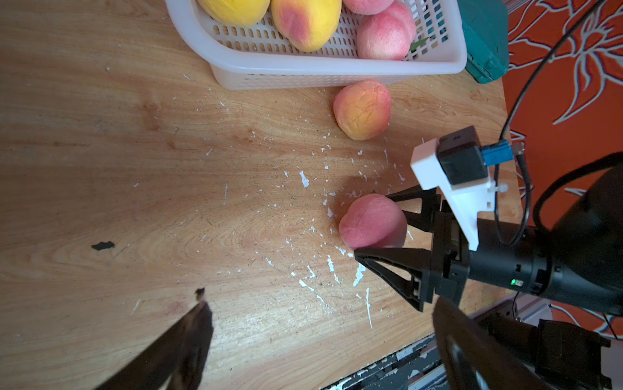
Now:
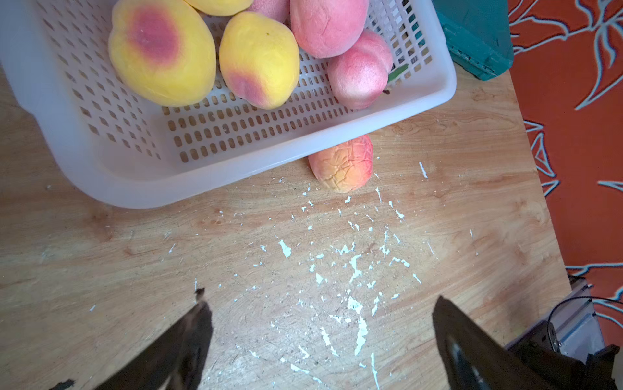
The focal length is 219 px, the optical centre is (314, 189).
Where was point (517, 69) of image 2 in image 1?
[508, 82]
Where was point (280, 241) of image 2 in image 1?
[301, 172]
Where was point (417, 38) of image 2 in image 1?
[437, 18]
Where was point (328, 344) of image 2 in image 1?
[332, 271]
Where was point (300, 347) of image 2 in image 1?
[308, 267]
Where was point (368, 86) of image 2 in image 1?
[393, 49]
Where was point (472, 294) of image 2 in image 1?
hidden
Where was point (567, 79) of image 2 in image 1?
[549, 97]
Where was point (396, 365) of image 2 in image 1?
[386, 303]
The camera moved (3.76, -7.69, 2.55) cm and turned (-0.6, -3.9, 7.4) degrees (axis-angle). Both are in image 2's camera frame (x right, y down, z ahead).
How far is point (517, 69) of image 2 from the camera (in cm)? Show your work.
In image 1: (508, 82)
Lens distortion: small, but non-square pixels can throw off triangulation
Depth by eye ≈ 58.5 cm
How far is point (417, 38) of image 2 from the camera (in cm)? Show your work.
In image 1: (437, 18)
Lens distortion: small, but non-square pixels can throw off triangulation
Depth by eye ≈ 27.2 cm
